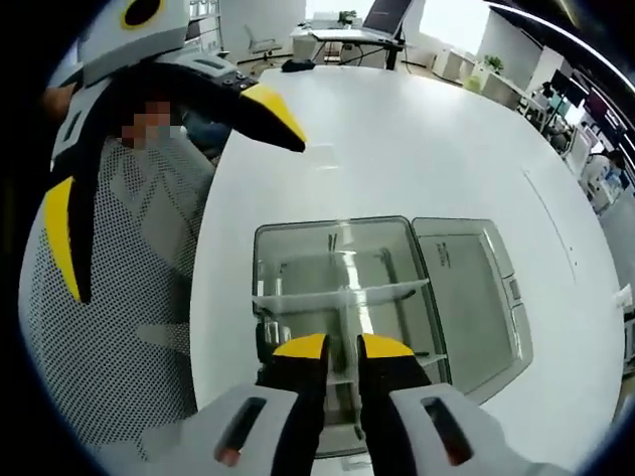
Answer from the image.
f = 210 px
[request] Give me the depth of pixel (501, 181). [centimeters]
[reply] 25.4 centimeters
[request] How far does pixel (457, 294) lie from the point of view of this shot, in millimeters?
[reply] 142 millimeters
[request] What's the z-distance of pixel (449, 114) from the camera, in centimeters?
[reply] 36.5 centimeters
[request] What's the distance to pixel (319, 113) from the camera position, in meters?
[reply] 0.324 meters
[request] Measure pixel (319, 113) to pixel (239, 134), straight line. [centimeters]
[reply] 14.2 centimeters
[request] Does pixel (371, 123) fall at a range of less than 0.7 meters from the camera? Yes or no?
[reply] Yes
